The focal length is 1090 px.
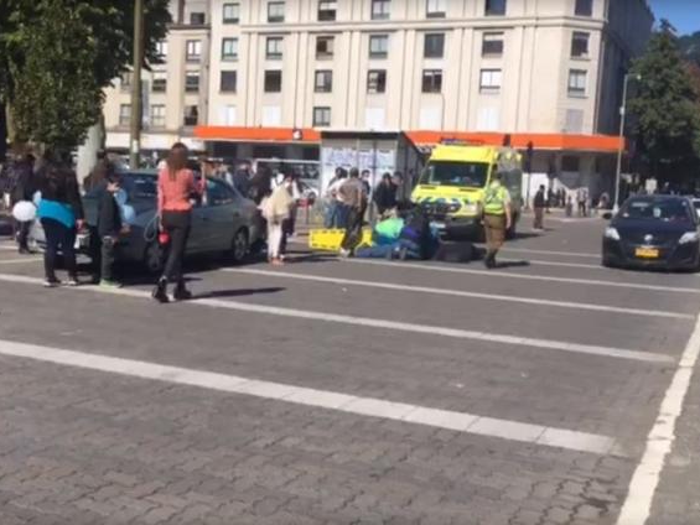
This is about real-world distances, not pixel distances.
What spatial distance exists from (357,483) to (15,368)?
3.70 metres

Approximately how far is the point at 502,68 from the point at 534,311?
193ft

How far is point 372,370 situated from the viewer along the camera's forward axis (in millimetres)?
9208

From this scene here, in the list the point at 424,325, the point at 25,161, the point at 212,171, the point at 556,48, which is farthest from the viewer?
the point at 556,48

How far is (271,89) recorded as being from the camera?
76183mm

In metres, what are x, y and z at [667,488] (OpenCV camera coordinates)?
(1.78, 1.27, 6.24)

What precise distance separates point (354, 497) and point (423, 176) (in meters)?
23.8

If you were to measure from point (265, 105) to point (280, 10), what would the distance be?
661cm

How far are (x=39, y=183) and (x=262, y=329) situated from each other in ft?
14.4

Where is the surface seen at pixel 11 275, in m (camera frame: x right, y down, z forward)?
(-4.61, 0.18, 14.58)

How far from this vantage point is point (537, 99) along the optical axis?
70.5 metres

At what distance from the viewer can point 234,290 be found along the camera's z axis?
14340mm

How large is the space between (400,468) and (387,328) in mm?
5437

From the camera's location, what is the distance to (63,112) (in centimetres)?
2391

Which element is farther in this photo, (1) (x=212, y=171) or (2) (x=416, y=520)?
(1) (x=212, y=171)

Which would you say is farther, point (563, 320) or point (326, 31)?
point (326, 31)

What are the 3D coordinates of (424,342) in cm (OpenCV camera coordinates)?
(74, 80, 1090)

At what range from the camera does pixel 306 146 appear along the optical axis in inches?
2909

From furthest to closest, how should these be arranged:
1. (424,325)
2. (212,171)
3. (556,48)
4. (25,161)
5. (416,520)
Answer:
1. (556,48)
2. (212,171)
3. (25,161)
4. (424,325)
5. (416,520)

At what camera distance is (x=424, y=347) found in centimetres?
1058

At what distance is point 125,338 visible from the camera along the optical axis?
10.1m

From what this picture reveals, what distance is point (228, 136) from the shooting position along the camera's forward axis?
76.0 metres

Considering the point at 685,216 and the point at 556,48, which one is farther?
the point at 556,48
